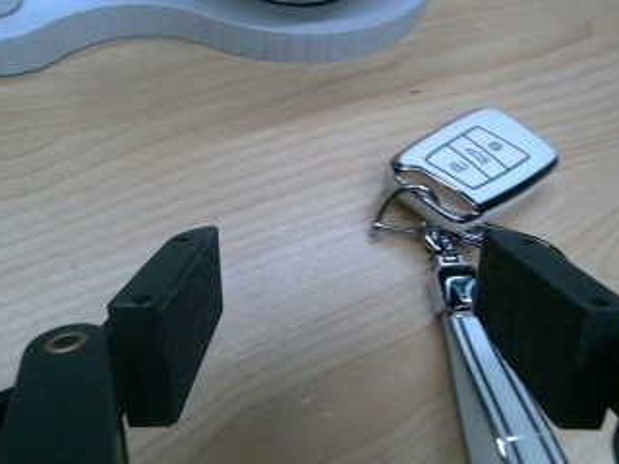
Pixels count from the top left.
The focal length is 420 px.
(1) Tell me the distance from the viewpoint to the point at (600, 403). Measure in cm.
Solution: 6.7 cm.
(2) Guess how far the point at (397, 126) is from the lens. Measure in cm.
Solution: 18.5 cm.
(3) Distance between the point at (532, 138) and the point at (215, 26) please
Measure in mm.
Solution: 144 mm.
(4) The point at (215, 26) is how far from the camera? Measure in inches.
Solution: 7.4 in.
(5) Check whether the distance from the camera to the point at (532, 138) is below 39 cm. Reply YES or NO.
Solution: YES.
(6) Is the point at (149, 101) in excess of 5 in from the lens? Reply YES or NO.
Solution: YES.
